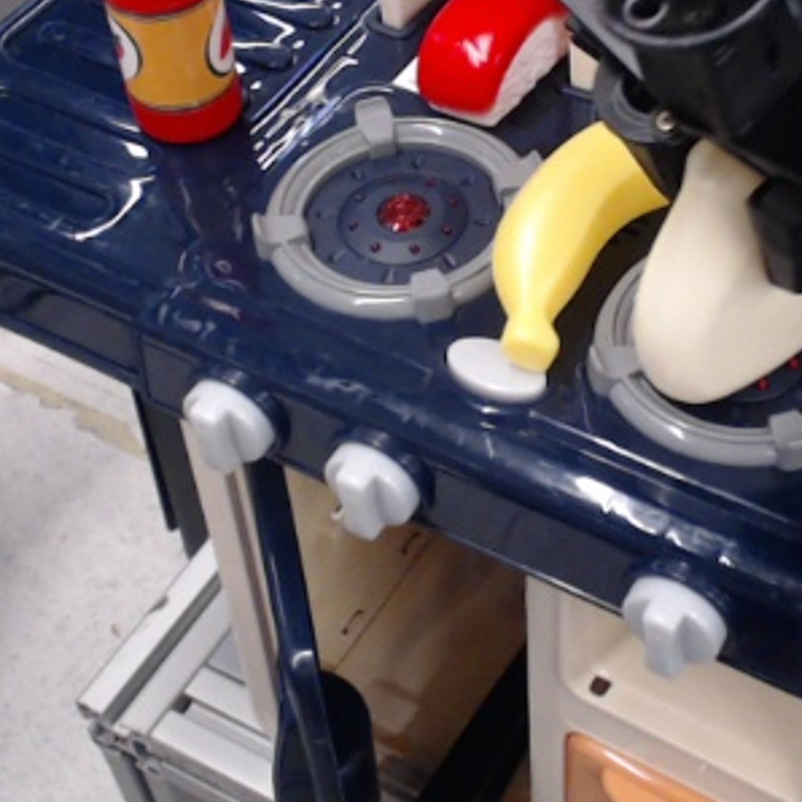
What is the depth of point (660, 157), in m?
0.391
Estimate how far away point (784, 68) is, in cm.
33.8
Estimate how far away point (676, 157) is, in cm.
39.8
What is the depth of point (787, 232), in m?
0.355
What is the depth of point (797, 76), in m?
0.345
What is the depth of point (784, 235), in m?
0.358
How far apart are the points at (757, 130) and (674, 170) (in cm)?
6.0
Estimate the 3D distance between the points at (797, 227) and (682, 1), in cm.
6.9
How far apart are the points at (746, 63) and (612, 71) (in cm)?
5.6
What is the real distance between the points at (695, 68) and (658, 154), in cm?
6.9
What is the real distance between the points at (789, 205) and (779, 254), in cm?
2.7
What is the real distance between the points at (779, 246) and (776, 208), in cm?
1.9
